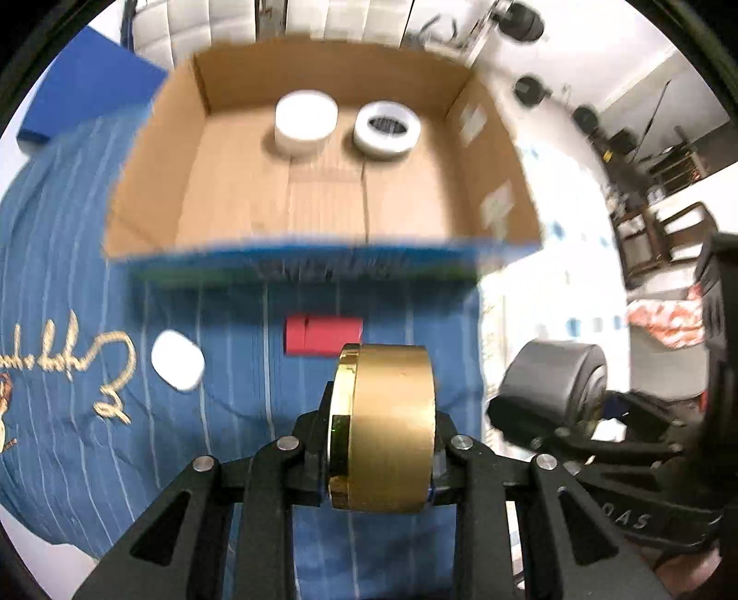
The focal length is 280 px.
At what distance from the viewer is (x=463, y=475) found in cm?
6.9

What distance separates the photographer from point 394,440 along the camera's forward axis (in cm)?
7.4

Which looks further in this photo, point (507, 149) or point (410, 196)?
point (410, 196)

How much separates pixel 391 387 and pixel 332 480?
3.5 cm

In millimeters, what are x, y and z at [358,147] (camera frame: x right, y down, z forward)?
(-16, -203, 304)

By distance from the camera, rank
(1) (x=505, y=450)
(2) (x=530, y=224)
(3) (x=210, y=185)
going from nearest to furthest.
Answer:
(2) (x=530, y=224) → (3) (x=210, y=185) → (1) (x=505, y=450)

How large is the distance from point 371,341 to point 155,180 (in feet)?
0.905

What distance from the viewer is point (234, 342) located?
256 mm

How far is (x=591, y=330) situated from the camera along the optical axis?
361 mm

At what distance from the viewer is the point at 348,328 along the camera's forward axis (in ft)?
0.906

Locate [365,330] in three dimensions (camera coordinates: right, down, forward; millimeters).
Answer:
(-6, 17, 285)

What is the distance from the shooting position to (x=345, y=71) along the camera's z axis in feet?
0.754

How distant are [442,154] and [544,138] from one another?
6.533 feet

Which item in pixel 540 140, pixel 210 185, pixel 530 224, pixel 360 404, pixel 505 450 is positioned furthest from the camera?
pixel 540 140

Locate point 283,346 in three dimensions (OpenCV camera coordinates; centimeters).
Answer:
(-8.6, 3.1, 26.6)

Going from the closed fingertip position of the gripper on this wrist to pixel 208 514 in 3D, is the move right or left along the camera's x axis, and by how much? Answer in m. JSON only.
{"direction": "left", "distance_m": 0.040}

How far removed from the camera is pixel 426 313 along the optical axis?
0.300 metres

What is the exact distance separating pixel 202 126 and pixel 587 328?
0.637 m

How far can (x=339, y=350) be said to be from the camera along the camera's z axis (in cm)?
27.1

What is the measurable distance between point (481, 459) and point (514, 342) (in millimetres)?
291

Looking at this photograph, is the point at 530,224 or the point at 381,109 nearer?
the point at 530,224

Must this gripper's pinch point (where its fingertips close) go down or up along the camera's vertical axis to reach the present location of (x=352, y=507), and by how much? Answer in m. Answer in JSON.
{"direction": "down", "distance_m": 0.027}

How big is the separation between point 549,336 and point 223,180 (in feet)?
1.515

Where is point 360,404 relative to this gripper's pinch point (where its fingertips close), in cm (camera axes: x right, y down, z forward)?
(-0.3, -0.9, -5.1)

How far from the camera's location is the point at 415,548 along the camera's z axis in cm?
26.2

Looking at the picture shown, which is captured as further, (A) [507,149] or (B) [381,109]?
(B) [381,109]

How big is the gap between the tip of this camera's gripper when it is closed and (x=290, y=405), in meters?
0.161
